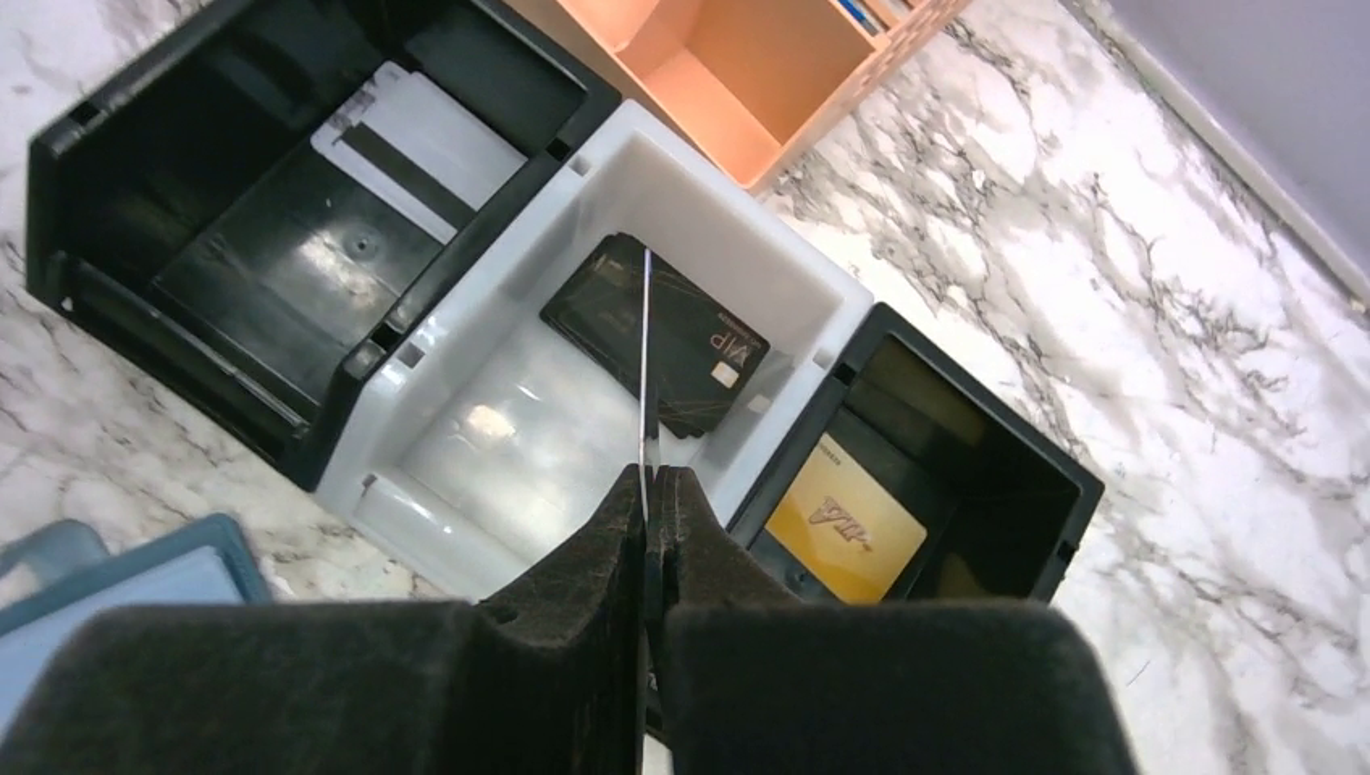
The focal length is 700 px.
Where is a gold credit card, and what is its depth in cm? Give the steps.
Location: (839, 523)
Edge pixels: (806, 566), (881, 487)
Apparent size = √((881 - 806)² + (566 - 487)²) = 109 px
Physical size ≈ 5.3 cm
Depth = focal length · physical size / apparent size = 700 · 5.3 / 109 = 34.0 cm
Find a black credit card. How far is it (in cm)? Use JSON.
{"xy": [711, 351], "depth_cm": 32.5}
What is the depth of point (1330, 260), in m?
0.449
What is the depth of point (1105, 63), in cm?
43.4
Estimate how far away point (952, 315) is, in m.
0.369
